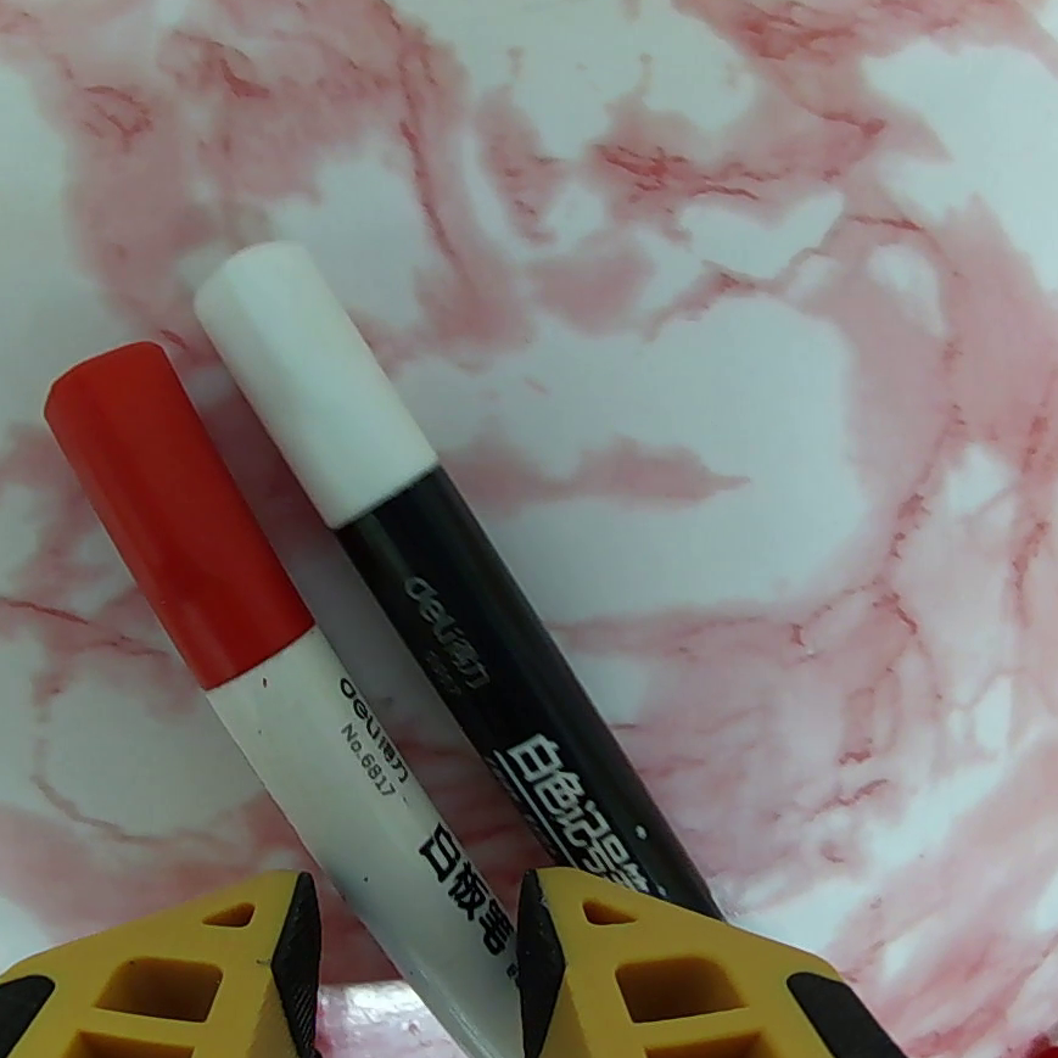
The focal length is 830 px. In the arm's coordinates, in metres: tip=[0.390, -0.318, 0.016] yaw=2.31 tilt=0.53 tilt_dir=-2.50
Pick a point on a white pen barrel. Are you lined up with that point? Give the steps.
White pen barrel: at (300, 720)
Spot straight below the gripper: (372, 876)
Gap right in the picture ~ -0.008 m
Gap up in the picture ~ 0.021 m
Picture right, in the arm's axes = (cos(yaw), sin(yaw)) = (cos(2.31), sin(2.31)) = (-0.674, 0.739)
Picture up, in the arm's axes = (-sin(yaw), cos(yaw)) = (-0.739, -0.674)
Move = gap right * picture right + gap up * picture up = -0.008 * (-0.674, 0.739) + 0.021 * (-0.739, -0.674) = (-0.010, -0.020) m
Goal = tip + move = (0.390, -0.318) + (-0.010, -0.020) = (0.380, -0.338) m
Length of the move = sqrt((-0.010)**2 + (-0.020)**2) = 0.022 m
Lined up (within 0.02 m)? 0.022 >= 0.02, so no
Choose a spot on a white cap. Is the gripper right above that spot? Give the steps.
White cap: at (295, 352)
Spot straight below the gripper: (372, 876)
Gap right in the picture ~ -0.009 m
Gap up in the picture ~ 0.061 m
Picture right, in the arm's axes = (cos(yaw), sin(yaw)) = (cos(2.31), sin(2.31)) = (-0.674, 0.739)
Picture up, in the arm's axes = (-sin(yaw), cos(yaw)) = (-0.739, -0.674)
Move = gap right * picture right + gap up * picture up = -0.009 * (-0.674, 0.739) + 0.061 * (-0.739, -0.674) = (-0.039, -0.048) m
Goal = tip + move = (0.390, -0.318) + (-0.039, -0.048) = (0.351, -0.366) m
Length of the move = sqrt((-0.039)**2 + (-0.048)**2) = 0.062 m
Lined up (within 0.02 m)? 0.062 >= 0.02, so no
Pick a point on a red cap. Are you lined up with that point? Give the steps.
Red cap: at (122, 416)
Spot straight below the gripper: (372, 876)
Gap right in the picture ~ -0.028 m
Gap up in the picture ~ 0.054 m
Picture right, in the arm's axes = (cos(yaw), sin(yaw)) = (cos(2.31), sin(2.31)) = (-0.674, 0.739)
Picture up, in the arm's axes = (-sin(yaw), cos(yaw)) = (-0.739, -0.674)
Move = gap right * picture right + gap up * picture up = -0.028 * (-0.674, 0.739) + 0.054 * (-0.739, -0.674) = (-0.021, -0.057) m
Goal = tip + move = (0.390, -0.318) + (-0.021, -0.057) = (0.369, -0.375) m
Length of the move = sqrt((-0.021)**2 + (-0.057)**2) = 0.061 m
Lined up (within 0.02 m)? 0.061 >= 0.02, so no
